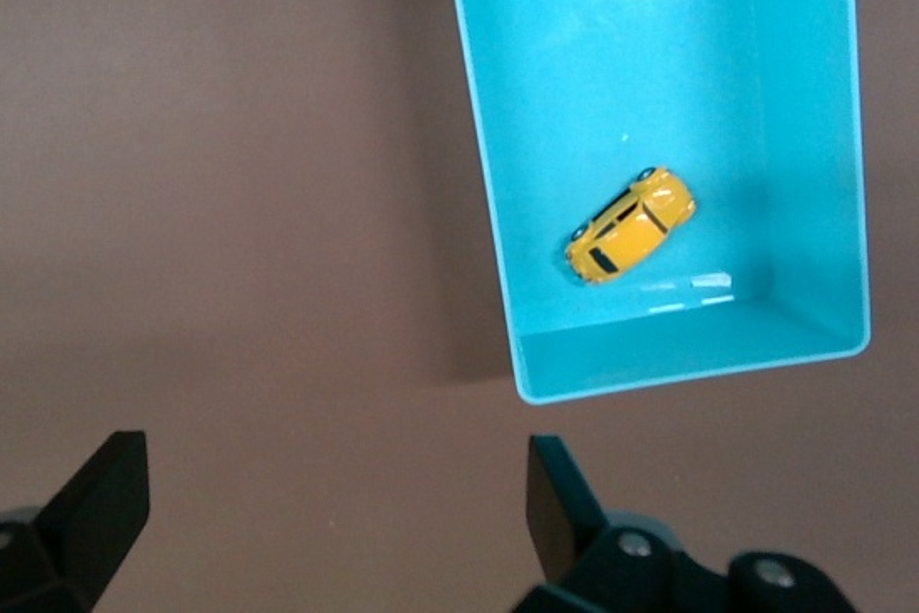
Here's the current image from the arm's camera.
[INFO] the yellow beetle car forward separation from the jaw tips along the tool axis (inches): 13.2
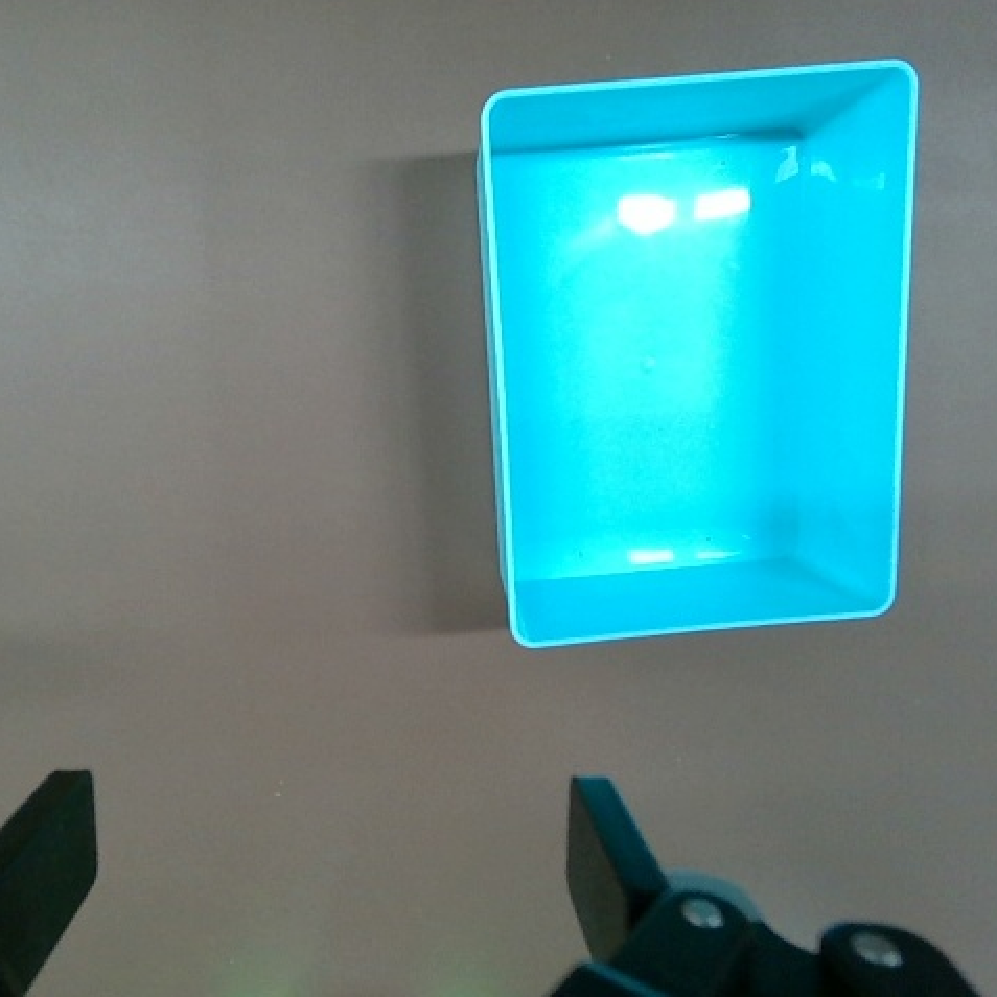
[INFO] the bin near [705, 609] forward separation from the jaw tips along the tool axis (inches): 14.3
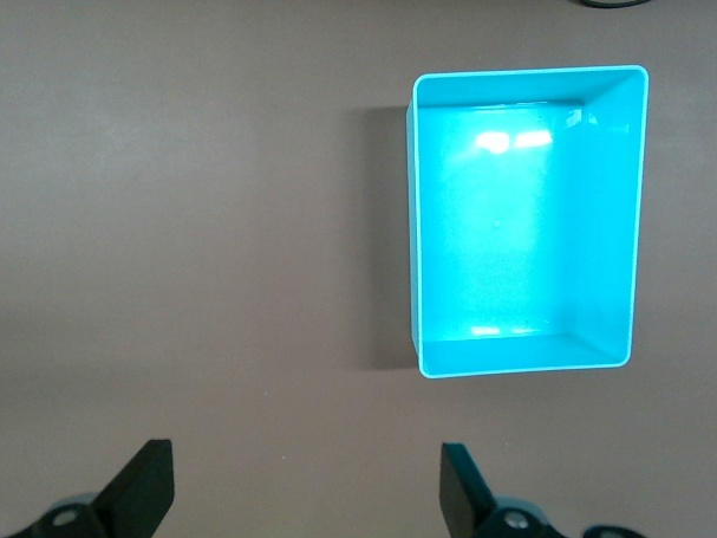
[INFO] the bin near [412, 235] forward separation from the jaw tips along the tool axis (inches): 15.6
